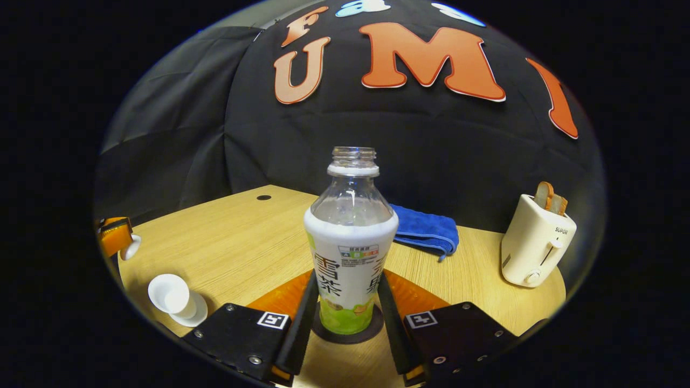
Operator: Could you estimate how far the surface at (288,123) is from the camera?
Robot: Approximately 54.4cm.
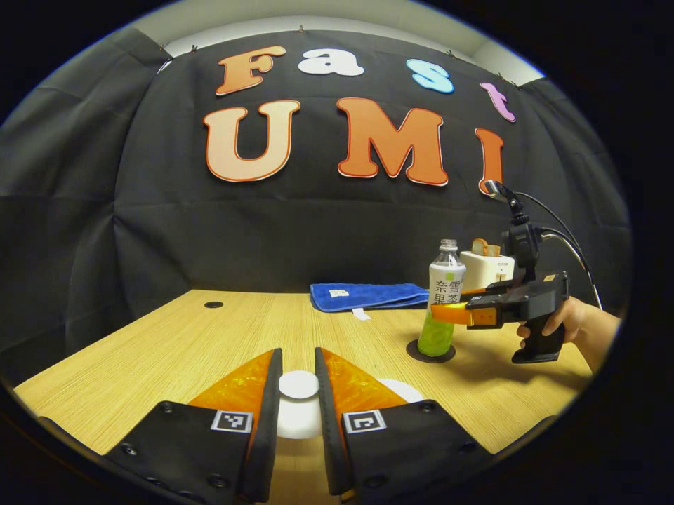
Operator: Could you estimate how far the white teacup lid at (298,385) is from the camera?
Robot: Approximately 10.0cm.
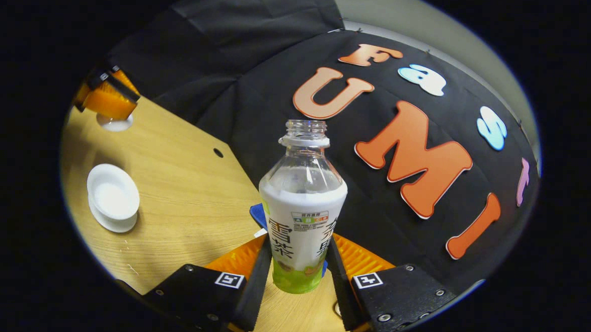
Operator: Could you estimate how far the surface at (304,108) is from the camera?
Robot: Approximately 65.0cm.
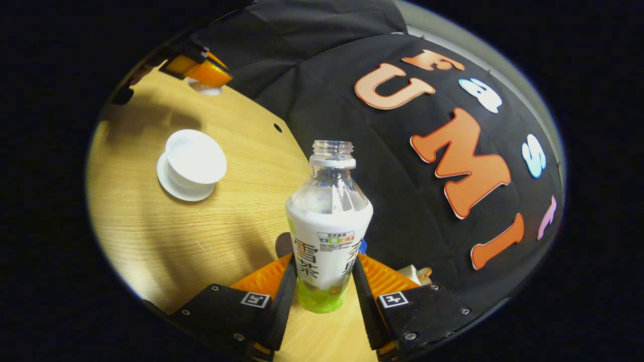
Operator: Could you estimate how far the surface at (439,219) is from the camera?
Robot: Approximately 44.2cm.
